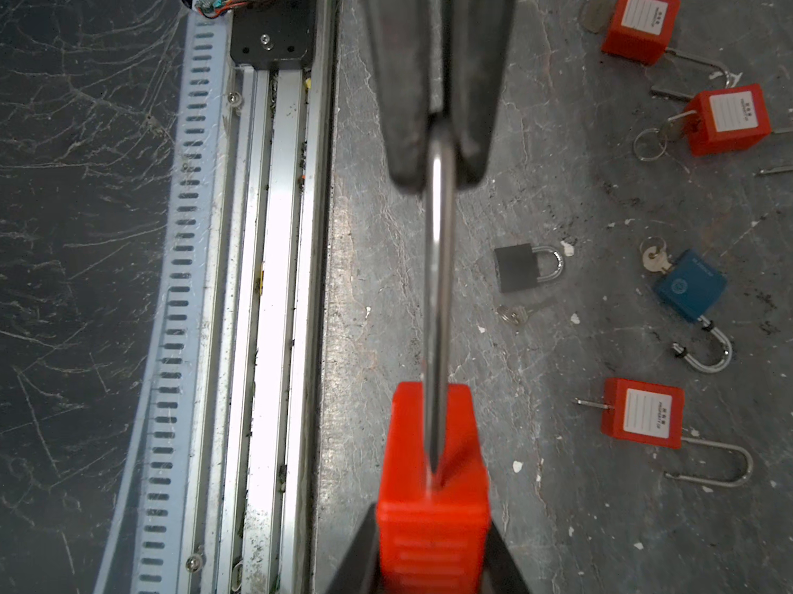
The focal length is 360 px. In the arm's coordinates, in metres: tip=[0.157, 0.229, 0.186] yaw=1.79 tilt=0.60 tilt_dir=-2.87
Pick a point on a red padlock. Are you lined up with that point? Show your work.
Red padlock: at (459, 450)
Where the gripper would land if it went straight down: (424, 521)
Error right in the picture ≈ 0.009 m
Error up in the picture ≈ 0.022 m
Picture right, in the arm's axes = (cos(yaw), sin(yaw)) = (cos(1.79), sin(1.79)) = (-0.217, 0.976)
Picture up, in the arm's axes = (-sin(yaw), cos(yaw)) = (-0.976, -0.217)
Move = error right * picture right + error up * picture up = 0.009 * (-0.217, 0.976) + 0.022 * (-0.976, -0.217) = (-0.023, 0.004) m
Goal = tip + move = (0.157, 0.229) + (-0.023, 0.004) = (0.134, 0.233) m
Length of the move = sqrt((-0.023)^2 + 0.004^2) = 0.023 m
Lined up (within 0.02 m)? 0.023 >= 0.02, so no
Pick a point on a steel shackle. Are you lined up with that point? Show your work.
Steel shackle: at (439, 275)
Where the gripper would land if it went straight down: (424, 521)
Error right in the picture ≈ 0.004 m
Error up in the picture ≈ 0.050 m
Picture right, in the arm's axes = (cos(yaw), sin(yaw)) = (cos(1.79), sin(1.79)) = (-0.217, 0.976)
Picture up, in the arm's axes = (-sin(yaw), cos(yaw)) = (-0.976, -0.217)
Move = error right * picture right + error up * picture up = 0.004 * (-0.217, 0.976) + 0.050 * (-0.976, -0.217) = (-0.050, -0.007) m
Goal = tip + move = (0.157, 0.229) + (-0.050, -0.007) = (0.107, 0.222) m
Length of the move = sqrt((-0.050)^2 + (-0.007)^2) = 0.050 m
Lined up (within 0.02 m)? 0.050 >= 0.02, so no
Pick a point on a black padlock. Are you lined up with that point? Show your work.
Black padlock: at (516, 267)
Where the gripper would land if it went straight down: (424, 521)
Error right in the picture ≈ 0.063 m
Error up in the picture ≈ 0.108 m
Picture right, in the arm's axes = (cos(yaw), sin(yaw)) = (cos(1.79), sin(1.79)) = (-0.217, 0.976)
Picture up, in the arm's axes = (-sin(yaw), cos(yaw)) = (-0.976, -0.217)
Move = error right * picture right + error up * picture up = 0.063 * (-0.217, 0.976) + 0.108 * (-0.976, -0.217) = (-0.119, 0.038) m
Goal = tip + move = (0.157, 0.229) + (-0.119, 0.038) = (0.038, 0.267) m
Length of the move = sqrt((-0.119)^2 + 0.038^2) = 0.125 m
Lined up (within 0.02 m)? 0.125 >= 0.02, so no
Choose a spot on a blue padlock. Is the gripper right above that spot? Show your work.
Blue padlock: at (690, 287)
Where the gripper would land if it went straight down: (424, 521)
Error right in the picture ≈ 0.186 m
Error up in the picture ≈ 0.092 m
Picture right, in the arm's axes = (cos(yaw), sin(yaw)) = (cos(1.79), sin(1.79)) = (-0.217, 0.976)
Picture up, in the arm's axes = (-sin(yaw), cos(yaw)) = (-0.976, -0.217)
Move = error right * picture right + error up * picture up = 0.186 * (-0.217, 0.976) + 0.092 * (-0.976, -0.217) = (-0.130, 0.162) m
Goal = tip + move = (0.157, 0.229) + (-0.130, 0.162) = (0.027, 0.391) m
Length of the move = sqrt((-0.130)^2 + 0.162^2) = 0.208 m
Lined up (within 0.02 m)? 0.208 >= 0.02, so no
